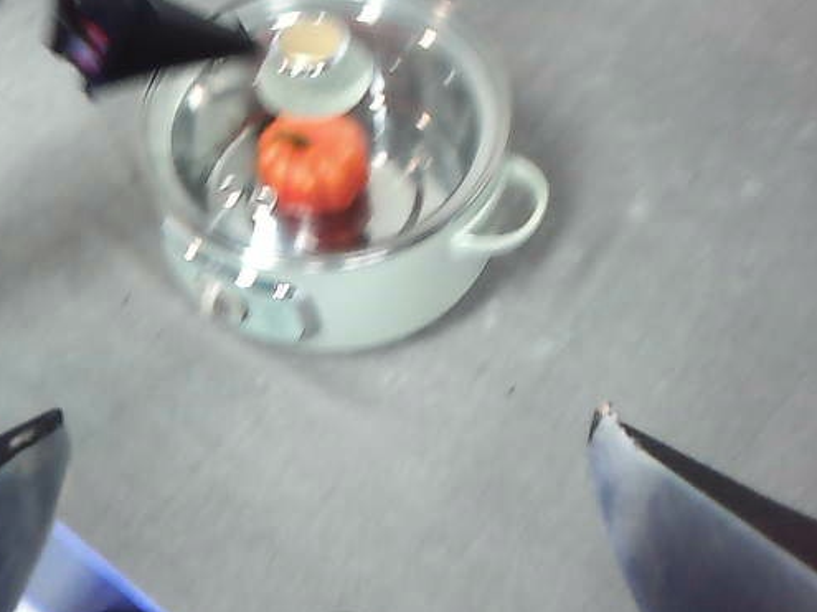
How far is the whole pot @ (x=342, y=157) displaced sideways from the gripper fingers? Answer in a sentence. The horizontal offset in the image from the tool tip to the whole pot @ (x=342, y=157) is 0.8cm right.
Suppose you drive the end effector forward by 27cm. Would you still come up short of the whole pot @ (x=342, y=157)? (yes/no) yes
